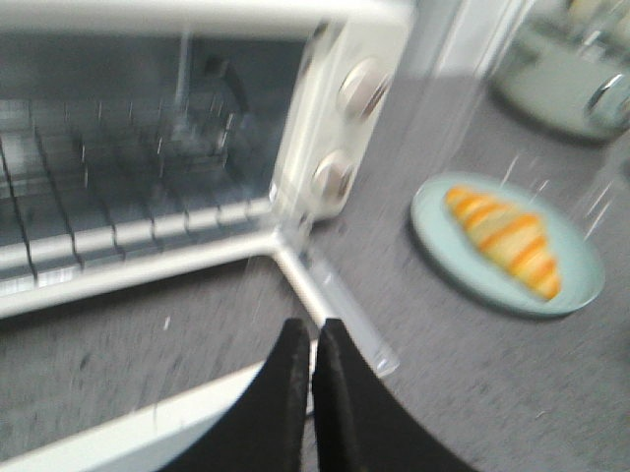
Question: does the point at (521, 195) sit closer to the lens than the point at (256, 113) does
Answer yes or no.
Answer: no

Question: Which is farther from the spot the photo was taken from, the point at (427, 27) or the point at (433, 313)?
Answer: the point at (427, 27)

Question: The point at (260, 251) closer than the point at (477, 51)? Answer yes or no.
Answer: yes

